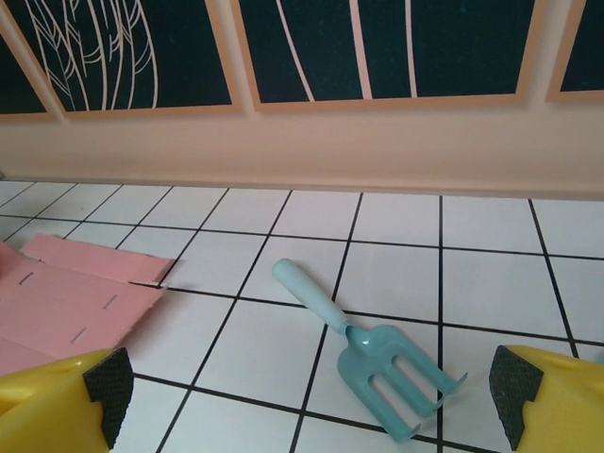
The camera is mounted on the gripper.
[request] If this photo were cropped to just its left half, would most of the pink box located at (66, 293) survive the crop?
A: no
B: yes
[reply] B
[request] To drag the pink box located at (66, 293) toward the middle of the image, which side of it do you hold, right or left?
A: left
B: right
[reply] B
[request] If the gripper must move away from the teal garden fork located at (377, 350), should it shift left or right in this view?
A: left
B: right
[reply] A
